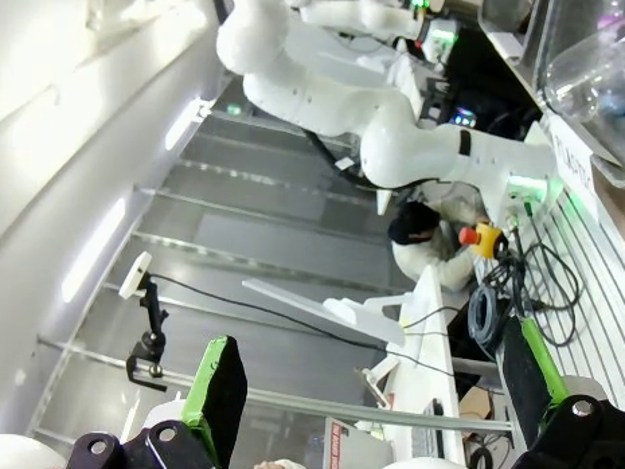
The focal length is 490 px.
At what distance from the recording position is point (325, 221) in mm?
4978

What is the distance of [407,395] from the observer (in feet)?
4.043

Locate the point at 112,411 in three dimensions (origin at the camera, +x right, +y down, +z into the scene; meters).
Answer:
(-1.362, 1.185, 2.971)

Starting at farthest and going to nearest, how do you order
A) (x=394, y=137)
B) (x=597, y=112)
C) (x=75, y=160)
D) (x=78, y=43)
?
(x=75, y=160)
(x=78, y=43)
(x=394, y=137)
(x=597, y=112)

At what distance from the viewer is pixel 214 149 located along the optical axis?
510.6cm

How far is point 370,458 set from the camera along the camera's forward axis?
1261 mm

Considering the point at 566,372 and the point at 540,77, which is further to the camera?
the point at 566,372

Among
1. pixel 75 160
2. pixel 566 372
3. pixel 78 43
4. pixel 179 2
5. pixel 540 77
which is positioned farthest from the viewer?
pixel 179 2

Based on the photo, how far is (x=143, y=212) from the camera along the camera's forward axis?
4.167 meters

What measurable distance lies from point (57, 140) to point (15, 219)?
0.521m

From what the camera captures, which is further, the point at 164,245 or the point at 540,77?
the point at 164,245

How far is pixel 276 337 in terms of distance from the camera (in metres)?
3.872

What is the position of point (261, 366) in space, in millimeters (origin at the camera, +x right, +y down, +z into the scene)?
(-401, 1007, 3666)

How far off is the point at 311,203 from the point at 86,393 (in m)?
2.928

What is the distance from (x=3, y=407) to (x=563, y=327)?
10.139ft

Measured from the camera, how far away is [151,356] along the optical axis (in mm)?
787

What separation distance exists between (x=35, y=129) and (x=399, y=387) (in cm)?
222.8

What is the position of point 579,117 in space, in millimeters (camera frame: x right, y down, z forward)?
(324, -143, 524)

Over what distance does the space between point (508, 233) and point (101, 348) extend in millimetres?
3105

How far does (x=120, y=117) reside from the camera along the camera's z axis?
345.7 cm

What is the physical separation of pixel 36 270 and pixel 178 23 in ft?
7.776

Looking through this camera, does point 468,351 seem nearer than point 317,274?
Yes

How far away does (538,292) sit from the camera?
0.891 metres
